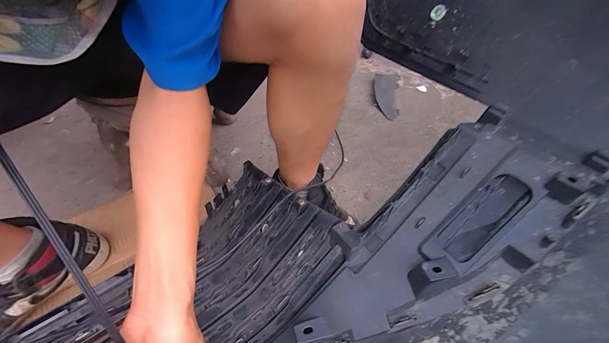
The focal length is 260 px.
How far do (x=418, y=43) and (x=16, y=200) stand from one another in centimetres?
91.4

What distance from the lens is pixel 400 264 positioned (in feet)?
1.109

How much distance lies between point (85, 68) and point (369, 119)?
28.81 inches

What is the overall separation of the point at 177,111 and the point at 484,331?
1.467ft

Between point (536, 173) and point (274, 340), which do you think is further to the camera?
point (274, 340)

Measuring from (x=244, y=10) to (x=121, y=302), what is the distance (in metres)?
0.496

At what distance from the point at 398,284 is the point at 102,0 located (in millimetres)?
469

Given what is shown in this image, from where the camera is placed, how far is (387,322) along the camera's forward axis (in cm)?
32.6

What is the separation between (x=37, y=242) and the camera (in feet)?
1.335

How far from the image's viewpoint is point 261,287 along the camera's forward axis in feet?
1.401

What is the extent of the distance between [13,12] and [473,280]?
602 mm

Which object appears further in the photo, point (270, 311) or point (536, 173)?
point (270, 311)

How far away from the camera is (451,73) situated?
37.4 cm

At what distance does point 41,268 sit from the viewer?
394 mm

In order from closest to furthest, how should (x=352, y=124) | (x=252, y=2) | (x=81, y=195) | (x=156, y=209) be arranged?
(x=252, y=2)
(x=156, y=209)
(x=81, y=195)
(x=352, y=124)

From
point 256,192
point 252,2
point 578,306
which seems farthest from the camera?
point 256,192

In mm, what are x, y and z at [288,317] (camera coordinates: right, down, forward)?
(-24, 218, 392)

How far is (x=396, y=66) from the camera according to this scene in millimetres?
1090

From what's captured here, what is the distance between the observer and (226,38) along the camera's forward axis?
0.274 meters

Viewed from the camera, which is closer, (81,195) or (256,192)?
(256,192)

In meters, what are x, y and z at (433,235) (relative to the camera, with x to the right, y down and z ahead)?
(0.161, 0.081, 0.329)

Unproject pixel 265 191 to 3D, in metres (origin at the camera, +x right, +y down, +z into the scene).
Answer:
(-0.071, 0.037, 0.473)

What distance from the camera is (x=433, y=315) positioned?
317 mm
